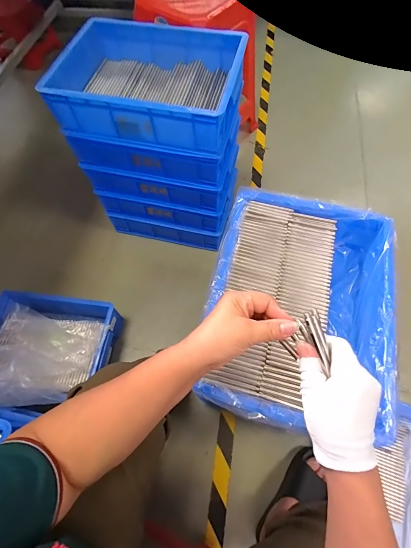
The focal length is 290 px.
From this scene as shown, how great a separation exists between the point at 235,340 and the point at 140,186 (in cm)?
65.7

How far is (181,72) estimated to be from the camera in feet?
2.50

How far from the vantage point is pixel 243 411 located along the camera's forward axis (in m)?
0.41

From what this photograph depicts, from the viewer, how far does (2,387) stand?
607 millimetres

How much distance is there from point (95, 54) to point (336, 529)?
39.89 inches

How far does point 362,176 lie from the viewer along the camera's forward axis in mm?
1121

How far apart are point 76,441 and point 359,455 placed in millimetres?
267

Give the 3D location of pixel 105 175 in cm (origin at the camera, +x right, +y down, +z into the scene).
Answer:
(-27.8, -27.4, 80.2)

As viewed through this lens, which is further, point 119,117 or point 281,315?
point 119,117

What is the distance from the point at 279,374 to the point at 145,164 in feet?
1.96

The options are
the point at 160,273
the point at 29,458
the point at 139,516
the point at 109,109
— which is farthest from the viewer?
the point at 160,273

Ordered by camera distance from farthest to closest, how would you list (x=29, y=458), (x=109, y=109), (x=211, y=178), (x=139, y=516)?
(x=211, y=178) → (x=109, y=109) → (x=139, y=516) → (x=29, y=458)

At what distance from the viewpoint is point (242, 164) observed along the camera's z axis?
1.19 meters

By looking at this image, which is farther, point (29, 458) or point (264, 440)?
point (264, 440)

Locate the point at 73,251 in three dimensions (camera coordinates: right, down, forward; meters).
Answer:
(-0.543, -0.093, 1.184)

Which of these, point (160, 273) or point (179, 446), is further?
point (160, 273)

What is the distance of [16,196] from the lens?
109.2 centimetres

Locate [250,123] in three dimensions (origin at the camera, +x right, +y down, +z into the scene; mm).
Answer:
(191, -644, 1231)

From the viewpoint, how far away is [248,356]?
0.47 m

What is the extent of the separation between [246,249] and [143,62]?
614 mm

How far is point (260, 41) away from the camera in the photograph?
4.718 ft

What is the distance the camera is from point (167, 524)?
0.69m

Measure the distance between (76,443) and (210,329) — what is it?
172mm
